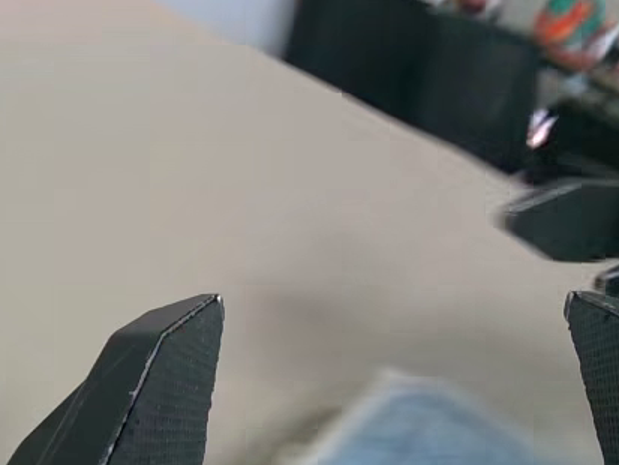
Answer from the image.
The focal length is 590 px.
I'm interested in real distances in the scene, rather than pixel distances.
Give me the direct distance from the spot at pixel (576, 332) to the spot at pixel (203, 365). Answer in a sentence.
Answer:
The actual distance between the spot at pixel (576, 332) and the spot at pixel (203, 365) is close to 0.065 m.
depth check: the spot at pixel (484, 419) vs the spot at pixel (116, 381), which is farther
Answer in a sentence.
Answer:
Ranking the spot at pixel (484, 419) and the spot at pixel (116, 381) by depth, the farther comes out as the spot at pixel (484, 419).
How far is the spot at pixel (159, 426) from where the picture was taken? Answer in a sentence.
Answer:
The camera is separated from the spot at pixel (159, 426) by 0.073 m.
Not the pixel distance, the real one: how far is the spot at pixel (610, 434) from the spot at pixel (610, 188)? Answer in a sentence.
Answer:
As the crow flies, the spot at pixel (610, 434) to the spot at pixel (610, 188) is 0.136 m.
